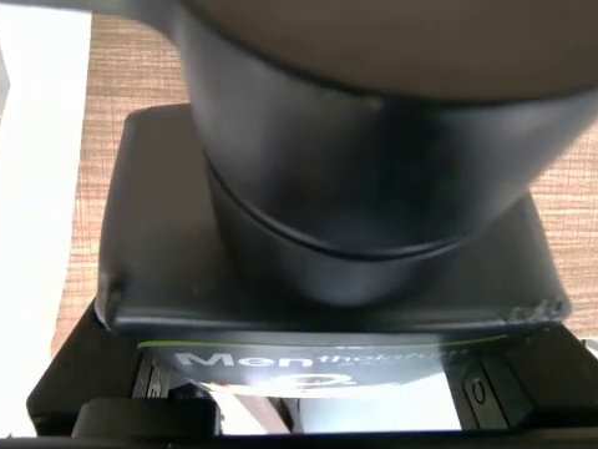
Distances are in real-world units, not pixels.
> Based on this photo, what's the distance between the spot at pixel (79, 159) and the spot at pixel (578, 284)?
0.299m.
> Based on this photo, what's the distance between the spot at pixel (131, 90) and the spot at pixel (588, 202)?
0.271m.
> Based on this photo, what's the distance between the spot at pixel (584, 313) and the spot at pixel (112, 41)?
0.316m.
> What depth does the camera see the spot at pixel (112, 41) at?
0.184m.
